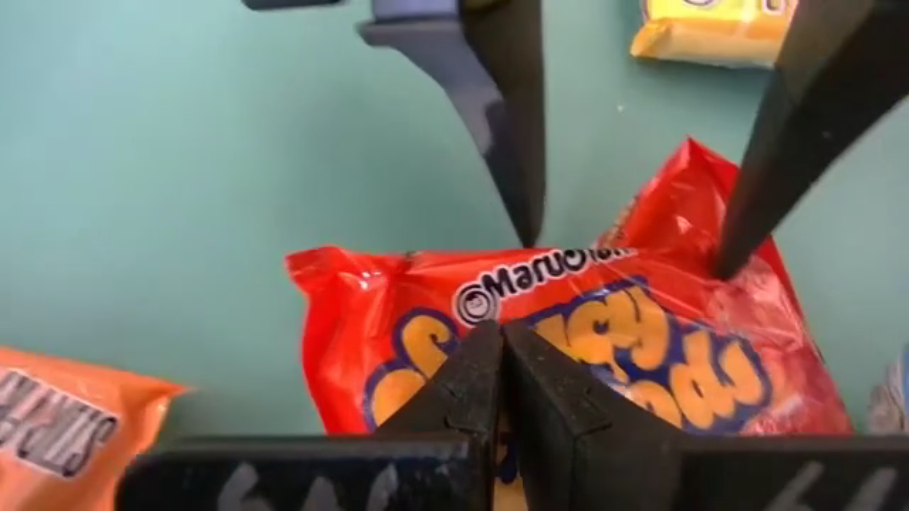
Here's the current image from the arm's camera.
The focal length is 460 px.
- Hit the orange-red Spicy Chicken packet at column 696, row 342 from its left side, as seen in the image: would it move toward the picture's middle? Format: JSON
- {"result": "no"}
- Of the gripper's left or right sides in the wrist camera view, which one has the yellow packet at column 727, row 33? Format: JSON
- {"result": "right"}
